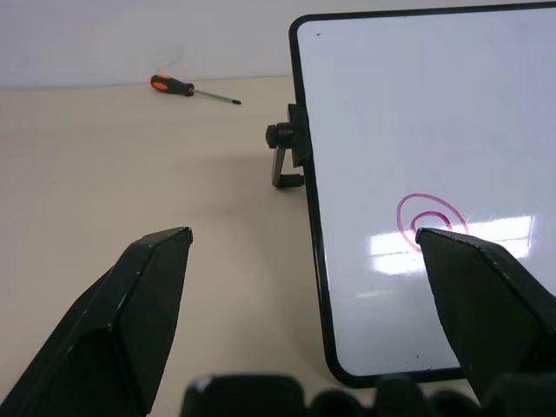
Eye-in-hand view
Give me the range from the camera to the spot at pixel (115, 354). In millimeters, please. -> 61 millimeters from the camera.
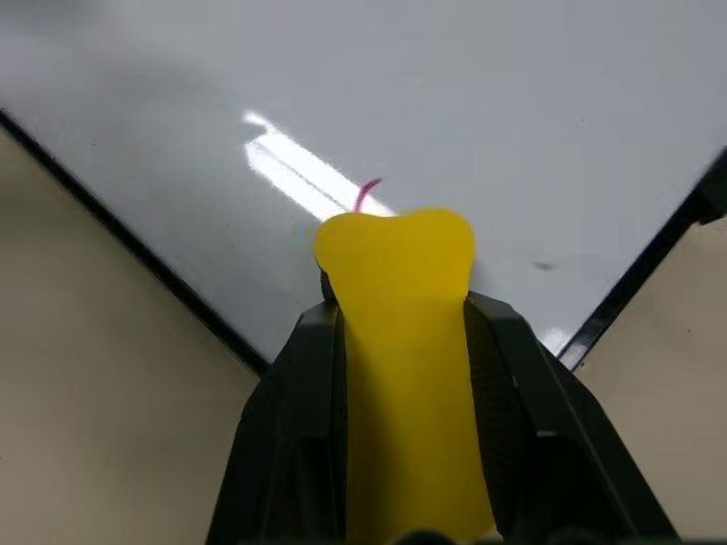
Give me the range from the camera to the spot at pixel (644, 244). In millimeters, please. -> 114 millimeters from the camera.
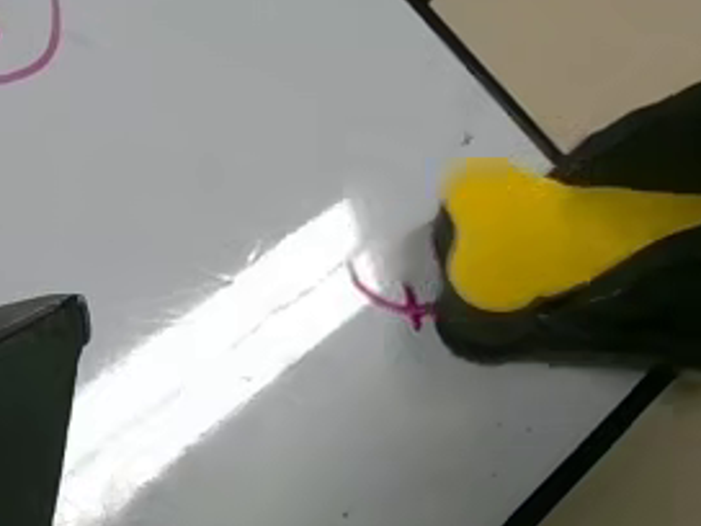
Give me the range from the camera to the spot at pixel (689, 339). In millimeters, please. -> 193 millimeters from the camera.
